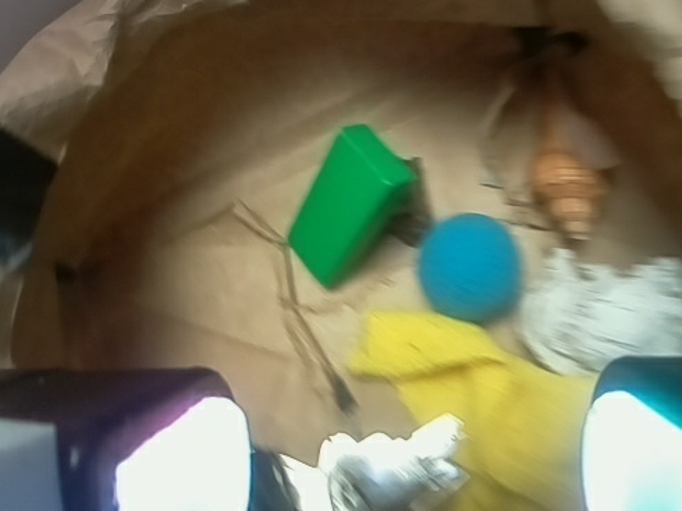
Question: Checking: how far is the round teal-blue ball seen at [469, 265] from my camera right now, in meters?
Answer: 0.169 meters.

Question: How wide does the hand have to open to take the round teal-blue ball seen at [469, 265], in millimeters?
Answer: Probably around 40 millimeters.

